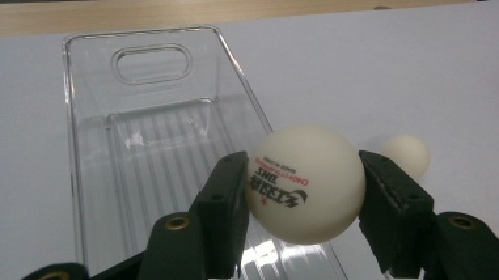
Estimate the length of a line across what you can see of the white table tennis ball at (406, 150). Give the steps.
True size ≈ 3.6 cm
Endpoints: (391, 139), (427, 167)
Size in pixels = √((427 − 391)² + (167 − 139)²) = 46 px
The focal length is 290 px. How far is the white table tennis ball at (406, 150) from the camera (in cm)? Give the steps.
Distance = focal length × true size / size in pixels = 290 × 3.6 / 46 = 22.7 cm
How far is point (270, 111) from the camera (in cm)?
27.1
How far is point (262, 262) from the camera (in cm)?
19.4
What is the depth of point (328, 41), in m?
0.352
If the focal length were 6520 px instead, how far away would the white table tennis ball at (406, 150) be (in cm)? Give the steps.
Distance = focal length × true size / size in pixels = 6520 × 3.6 / 46 = 510.3 cm
